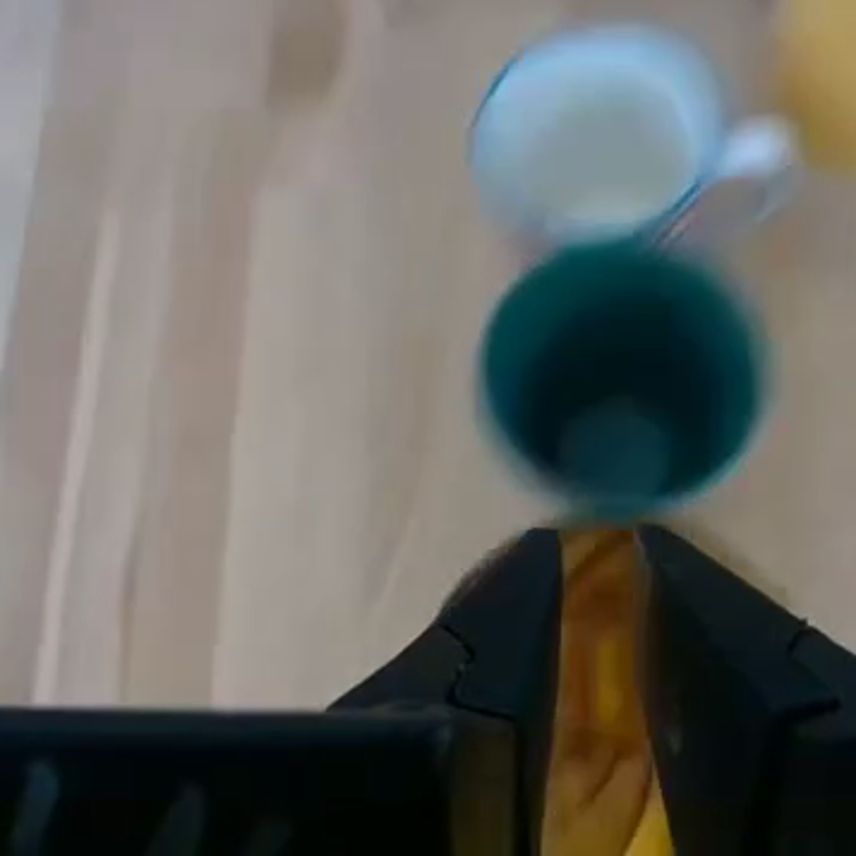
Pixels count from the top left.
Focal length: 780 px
Query: Sliding a ruler held flat across the picture from its top edge downward, which of the mug located at 605,137 or the dark green cup located at 622,348 does the ruler reach first?
Result: the mug
Query: A graduated filter darkens the photo progressively toward its bottom edge. Which of the mug located at 605,137 or the dark green cup located at 622,348 gets darkened more?
Result: the dark green cup
